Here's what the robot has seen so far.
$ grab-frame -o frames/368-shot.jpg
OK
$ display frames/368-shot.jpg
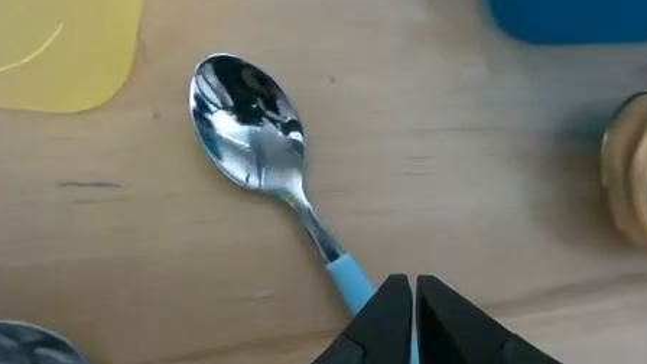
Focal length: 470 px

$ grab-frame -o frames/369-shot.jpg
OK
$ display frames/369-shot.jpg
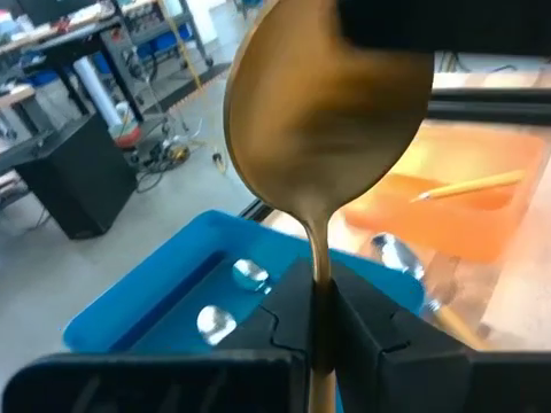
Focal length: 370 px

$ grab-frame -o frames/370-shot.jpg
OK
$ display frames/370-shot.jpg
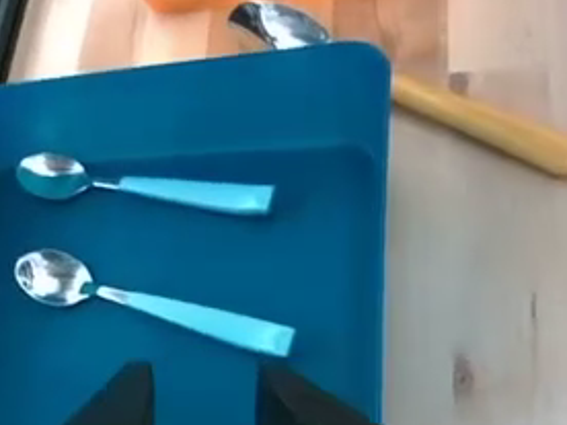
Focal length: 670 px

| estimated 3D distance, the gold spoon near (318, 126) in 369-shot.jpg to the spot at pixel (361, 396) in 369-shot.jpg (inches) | 2 |
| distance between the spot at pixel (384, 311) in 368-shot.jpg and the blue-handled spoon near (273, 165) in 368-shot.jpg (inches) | 3 |
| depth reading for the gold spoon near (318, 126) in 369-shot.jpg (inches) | 3 |
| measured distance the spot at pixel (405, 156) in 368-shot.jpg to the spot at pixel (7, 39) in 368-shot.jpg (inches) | 5 |
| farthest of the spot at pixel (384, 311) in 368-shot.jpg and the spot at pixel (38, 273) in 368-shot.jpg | spot at pixel (38, 273) in 368-shot.jpg |
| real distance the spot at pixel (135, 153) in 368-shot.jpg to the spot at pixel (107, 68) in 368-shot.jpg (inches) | 1 |
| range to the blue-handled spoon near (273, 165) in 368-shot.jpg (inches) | 6 |
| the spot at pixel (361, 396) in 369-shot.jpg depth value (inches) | 3 |
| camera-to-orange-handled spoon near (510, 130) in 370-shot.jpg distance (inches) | 13 |
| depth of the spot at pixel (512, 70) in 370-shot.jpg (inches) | 14 |
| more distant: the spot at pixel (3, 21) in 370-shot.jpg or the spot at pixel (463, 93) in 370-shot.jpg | spot at pixel (3, 21) in 370-shot.jpg |
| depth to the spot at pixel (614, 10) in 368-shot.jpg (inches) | 6 |
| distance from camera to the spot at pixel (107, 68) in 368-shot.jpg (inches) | 6 |
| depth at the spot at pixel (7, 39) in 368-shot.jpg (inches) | 6 |
